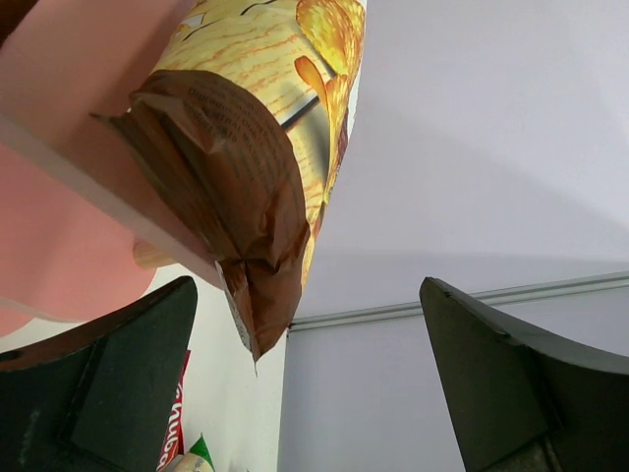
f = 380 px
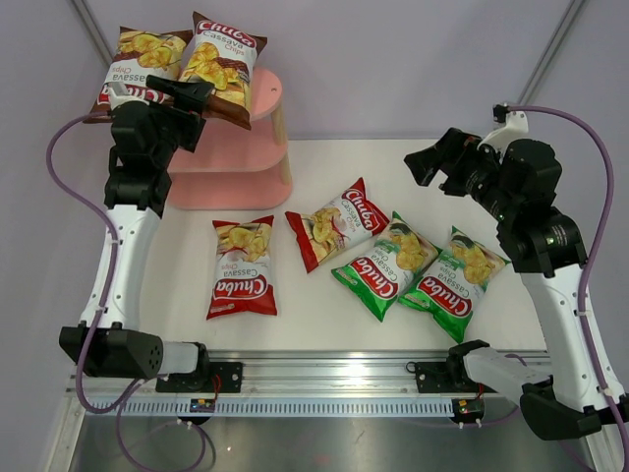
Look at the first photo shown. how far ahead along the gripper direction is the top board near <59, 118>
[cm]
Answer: approximately 5.0 cm
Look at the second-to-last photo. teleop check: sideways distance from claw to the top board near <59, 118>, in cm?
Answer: left by 9.9 cm
